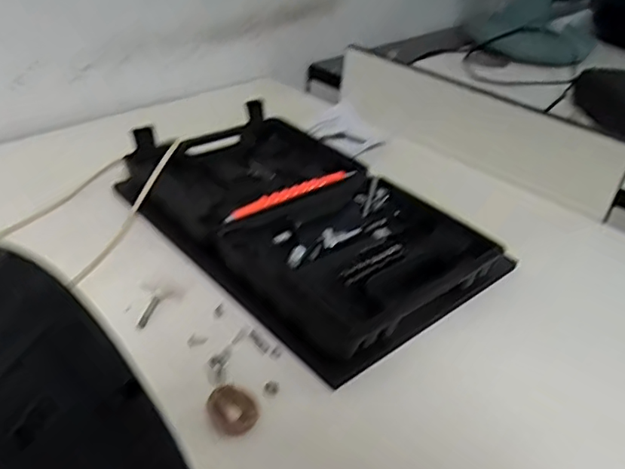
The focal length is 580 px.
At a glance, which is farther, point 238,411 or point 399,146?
point 399,146

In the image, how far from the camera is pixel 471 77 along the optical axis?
1037 mm

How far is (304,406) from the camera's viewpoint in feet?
1.33

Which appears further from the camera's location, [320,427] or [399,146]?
[399,146]

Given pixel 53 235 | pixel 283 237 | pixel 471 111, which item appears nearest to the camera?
pixel 283 237

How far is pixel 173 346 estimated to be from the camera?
44.2 cm

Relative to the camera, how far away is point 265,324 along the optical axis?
1.518 feet

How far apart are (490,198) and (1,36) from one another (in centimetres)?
60.8

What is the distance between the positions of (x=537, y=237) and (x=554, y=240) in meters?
0.02

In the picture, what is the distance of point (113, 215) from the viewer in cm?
67.1

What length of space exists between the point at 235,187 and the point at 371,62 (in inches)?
12.17

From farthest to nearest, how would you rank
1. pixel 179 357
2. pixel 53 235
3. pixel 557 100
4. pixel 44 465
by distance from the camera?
1. pixel 557 100
2. pixel 53 235
3. pixel 179 357
4. pixel 44 465

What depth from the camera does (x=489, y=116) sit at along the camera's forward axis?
71.9cm

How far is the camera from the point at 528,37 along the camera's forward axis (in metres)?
1.10

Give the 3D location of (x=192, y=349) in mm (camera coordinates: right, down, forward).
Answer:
(-91, 88, 441)

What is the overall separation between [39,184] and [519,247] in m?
0.59

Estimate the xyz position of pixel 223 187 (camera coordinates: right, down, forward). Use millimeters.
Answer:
(-89, -47, 577)

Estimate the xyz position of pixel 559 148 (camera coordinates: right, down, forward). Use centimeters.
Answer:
(29.2, -10.2, 68.5)

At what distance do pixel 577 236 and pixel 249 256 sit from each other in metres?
0.41

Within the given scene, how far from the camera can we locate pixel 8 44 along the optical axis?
647 mm

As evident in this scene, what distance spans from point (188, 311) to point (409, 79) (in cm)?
44.7

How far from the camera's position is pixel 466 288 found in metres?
0.50

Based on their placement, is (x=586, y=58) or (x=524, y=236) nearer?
(x=524, y=236)
